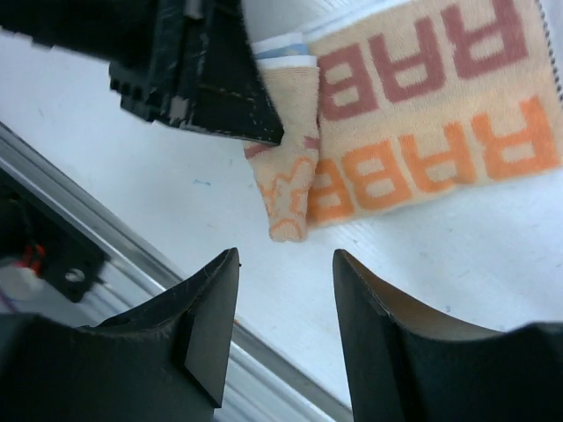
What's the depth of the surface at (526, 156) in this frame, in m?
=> 0.201 m.
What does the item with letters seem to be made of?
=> It seems to be made of soft fabric.
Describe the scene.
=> A peach-coloured towel with dark red and orange letters lies on a white surface, with part of it folded over. A black robotic gripper reaches in from the upper left and touches the folded part, while the camera's own black gripper shows at the bottom. The area beyond the table's edge is blurry.
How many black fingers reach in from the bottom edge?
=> Two black fingers reach in from the bottom edge.
